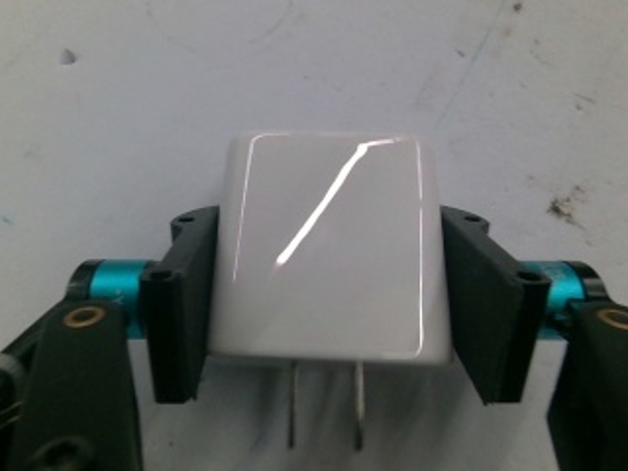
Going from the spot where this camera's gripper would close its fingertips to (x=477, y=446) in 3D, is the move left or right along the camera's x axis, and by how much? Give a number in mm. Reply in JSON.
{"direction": "right", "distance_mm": 34}

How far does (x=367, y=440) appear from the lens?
0.10 metres

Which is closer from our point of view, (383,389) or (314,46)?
(383,389)

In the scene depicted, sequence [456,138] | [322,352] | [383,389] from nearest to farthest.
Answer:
1. [322,352]
2. [383,389]
3. [456,138]

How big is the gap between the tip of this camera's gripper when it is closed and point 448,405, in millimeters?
45

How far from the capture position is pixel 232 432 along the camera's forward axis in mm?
95

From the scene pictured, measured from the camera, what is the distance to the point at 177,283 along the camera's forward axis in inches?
2.52

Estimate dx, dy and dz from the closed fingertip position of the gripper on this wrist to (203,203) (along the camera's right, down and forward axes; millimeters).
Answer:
(-33, -16, 2)

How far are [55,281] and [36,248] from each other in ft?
0.04

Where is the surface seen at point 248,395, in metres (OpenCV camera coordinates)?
(-0.015, 0.037, 0.098)

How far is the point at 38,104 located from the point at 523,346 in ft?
0.47

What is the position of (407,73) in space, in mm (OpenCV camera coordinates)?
(29, -51, 135)

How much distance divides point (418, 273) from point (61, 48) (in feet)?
0.45

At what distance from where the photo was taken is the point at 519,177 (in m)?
0.12

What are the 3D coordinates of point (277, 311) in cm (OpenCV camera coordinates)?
(-0.6, 1.3, 7.4)

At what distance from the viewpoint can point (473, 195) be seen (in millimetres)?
120

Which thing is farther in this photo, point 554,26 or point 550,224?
point 554,26

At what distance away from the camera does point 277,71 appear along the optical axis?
13.4cm

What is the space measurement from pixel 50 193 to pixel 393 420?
0.356 ft

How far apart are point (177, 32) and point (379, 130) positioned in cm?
7.5

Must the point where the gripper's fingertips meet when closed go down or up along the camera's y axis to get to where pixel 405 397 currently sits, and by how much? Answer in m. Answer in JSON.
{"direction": "down", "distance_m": 0.030}

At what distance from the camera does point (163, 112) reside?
0.13 metres

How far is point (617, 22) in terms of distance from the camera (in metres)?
0.15

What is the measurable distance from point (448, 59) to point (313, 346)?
0.357 feet

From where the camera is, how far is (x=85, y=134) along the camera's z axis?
0.12m

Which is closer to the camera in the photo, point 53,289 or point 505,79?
point 53,289

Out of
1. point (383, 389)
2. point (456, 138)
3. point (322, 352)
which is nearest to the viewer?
point (322, 352)
